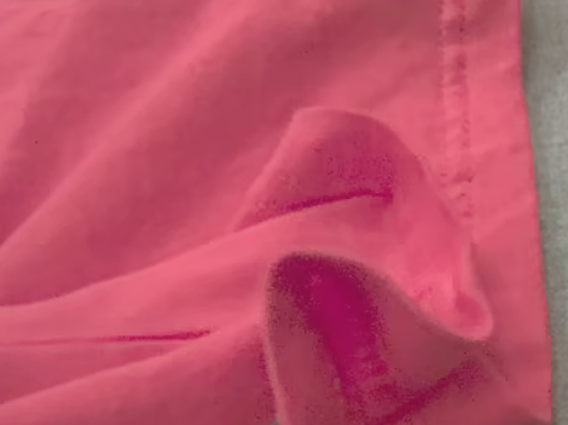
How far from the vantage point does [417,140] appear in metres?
0.139

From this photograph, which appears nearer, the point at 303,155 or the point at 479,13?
the point at 303,155

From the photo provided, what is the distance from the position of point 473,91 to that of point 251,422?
81 mm

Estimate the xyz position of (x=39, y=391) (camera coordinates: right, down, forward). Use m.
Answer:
(-0.037, 0.028, 0.116)

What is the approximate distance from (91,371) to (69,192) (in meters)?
0.043

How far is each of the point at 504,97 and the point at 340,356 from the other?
71 mm

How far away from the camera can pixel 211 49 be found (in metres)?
0.157

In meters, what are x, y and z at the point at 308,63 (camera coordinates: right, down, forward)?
(0.006, -0.030, 0.154)

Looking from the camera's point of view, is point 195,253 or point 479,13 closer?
point 195,253

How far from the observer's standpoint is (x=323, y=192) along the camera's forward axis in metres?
0.133

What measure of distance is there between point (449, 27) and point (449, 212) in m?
0.052

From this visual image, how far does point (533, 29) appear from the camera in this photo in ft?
0.571

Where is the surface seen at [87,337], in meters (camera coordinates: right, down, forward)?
(-0.033, 0.022, 0.127)

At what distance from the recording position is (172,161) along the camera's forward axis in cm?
15.1

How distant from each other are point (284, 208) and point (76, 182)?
0.045 m

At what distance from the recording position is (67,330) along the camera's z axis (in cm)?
13.0

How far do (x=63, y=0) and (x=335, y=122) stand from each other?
142 mm

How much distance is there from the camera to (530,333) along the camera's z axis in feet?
0.348

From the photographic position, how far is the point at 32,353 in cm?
12.7

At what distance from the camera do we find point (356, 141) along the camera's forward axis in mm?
130
